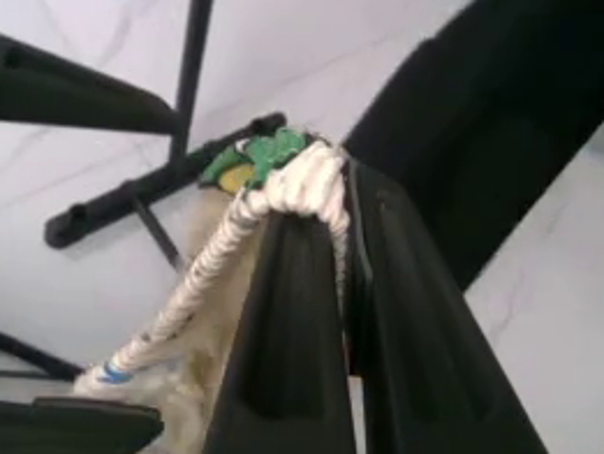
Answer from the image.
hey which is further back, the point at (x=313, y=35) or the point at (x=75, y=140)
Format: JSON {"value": "point at (x=313, y=35)"}
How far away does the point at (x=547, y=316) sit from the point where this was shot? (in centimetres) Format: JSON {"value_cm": 115.5}
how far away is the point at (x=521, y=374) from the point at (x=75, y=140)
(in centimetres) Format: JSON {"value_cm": 73.5}
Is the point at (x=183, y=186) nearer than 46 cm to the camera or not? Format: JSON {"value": false}
